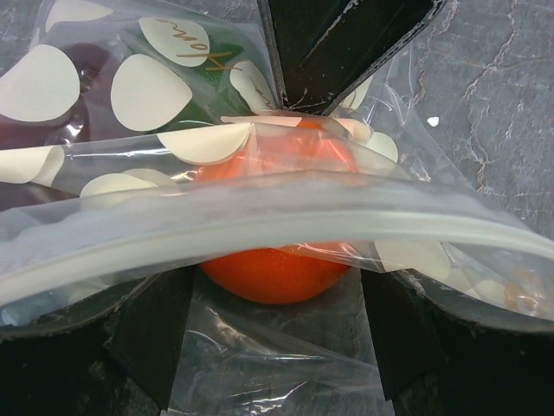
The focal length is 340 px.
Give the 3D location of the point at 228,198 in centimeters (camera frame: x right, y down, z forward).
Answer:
(-1.8, -0.3, 10.9)

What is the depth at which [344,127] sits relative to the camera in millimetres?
130

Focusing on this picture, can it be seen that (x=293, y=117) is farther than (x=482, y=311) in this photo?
Yes

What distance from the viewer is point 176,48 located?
136mm

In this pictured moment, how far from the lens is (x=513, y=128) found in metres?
0.188

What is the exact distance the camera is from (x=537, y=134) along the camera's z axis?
0.185 meters

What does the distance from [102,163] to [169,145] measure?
0.023 m

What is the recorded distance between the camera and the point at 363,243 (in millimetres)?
113

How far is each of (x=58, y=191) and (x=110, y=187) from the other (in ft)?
0.058

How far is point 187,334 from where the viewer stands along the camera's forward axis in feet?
0.515

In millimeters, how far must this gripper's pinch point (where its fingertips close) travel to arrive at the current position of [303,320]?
35

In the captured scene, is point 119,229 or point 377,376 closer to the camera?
point 119,229

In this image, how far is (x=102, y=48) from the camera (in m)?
0.127

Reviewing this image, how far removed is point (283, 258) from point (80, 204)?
7.2 cm

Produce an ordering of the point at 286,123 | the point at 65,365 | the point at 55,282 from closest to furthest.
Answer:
the point at 65,365, the point at 55,282, the point at 286,123

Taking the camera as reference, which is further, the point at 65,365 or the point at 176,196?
the point at 176,196

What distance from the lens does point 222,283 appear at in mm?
141

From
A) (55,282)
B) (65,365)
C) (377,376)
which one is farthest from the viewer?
(377,376)

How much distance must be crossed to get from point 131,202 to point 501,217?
0.550 feet

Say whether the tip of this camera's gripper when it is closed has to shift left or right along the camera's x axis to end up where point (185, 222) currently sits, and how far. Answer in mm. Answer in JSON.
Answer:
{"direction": "left", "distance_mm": 28}

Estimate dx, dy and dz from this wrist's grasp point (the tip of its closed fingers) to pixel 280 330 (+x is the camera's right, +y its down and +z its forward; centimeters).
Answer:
(0.1, 3.7, 0.5)

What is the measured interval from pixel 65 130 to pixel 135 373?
85mm

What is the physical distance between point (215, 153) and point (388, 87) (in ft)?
0.446

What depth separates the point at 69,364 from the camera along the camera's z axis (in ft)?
0.197

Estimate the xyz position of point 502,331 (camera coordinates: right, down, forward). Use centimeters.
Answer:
(3.6, 2.0, 5.5)

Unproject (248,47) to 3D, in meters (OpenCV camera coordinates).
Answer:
(-0.016, -0.075, 0.158)

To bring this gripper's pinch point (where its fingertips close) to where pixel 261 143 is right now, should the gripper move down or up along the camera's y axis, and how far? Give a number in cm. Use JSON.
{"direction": "up", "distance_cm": 4.1}
